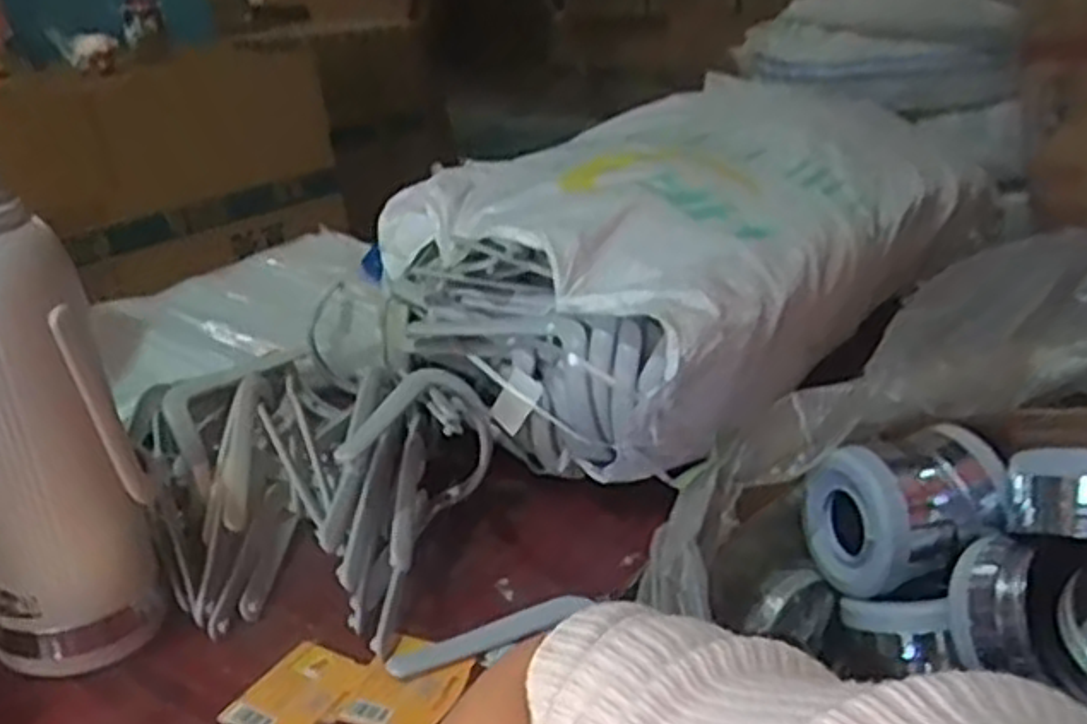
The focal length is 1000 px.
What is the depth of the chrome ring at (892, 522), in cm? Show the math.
Edge pixels: (802, 511), (1005, 511)
True size: about 18.0 cm
Size in pixels = 1005 - 802 = 203 px
Depth = focal length * true size / size in pixels = 1000 * 18.0 / 203 = 88.7 cm
